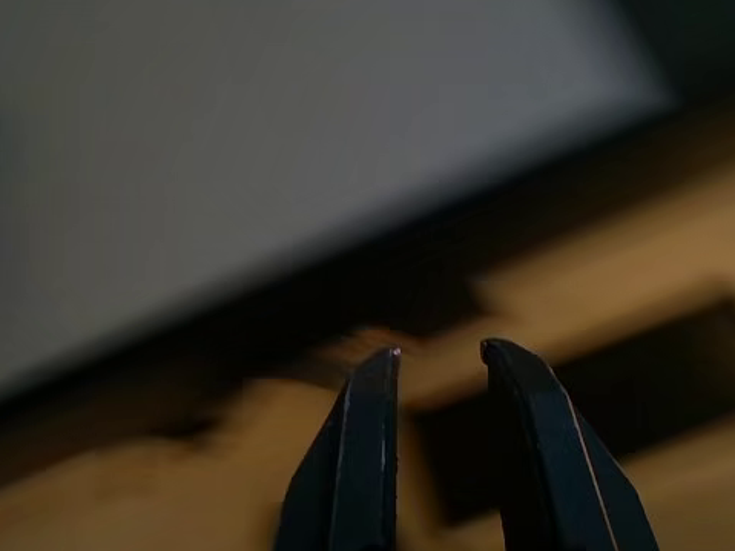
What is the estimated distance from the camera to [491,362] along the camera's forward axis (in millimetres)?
99

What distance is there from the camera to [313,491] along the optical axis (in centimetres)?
7.7

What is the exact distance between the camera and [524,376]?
3.60 inches

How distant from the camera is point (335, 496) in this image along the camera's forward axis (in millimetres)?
75

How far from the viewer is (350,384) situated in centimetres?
9.2

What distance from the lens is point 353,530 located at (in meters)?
0.071

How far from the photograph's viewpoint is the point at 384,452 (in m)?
0.081

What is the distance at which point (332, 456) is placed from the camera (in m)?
0.081
